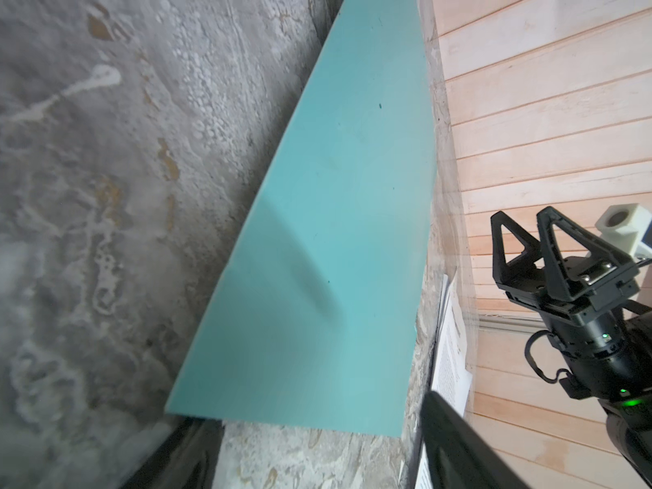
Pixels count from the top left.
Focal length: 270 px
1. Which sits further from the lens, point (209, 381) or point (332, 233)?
point (332, 233)
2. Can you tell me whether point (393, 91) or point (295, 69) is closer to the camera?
point (295, 69)
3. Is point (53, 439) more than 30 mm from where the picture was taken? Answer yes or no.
Yes
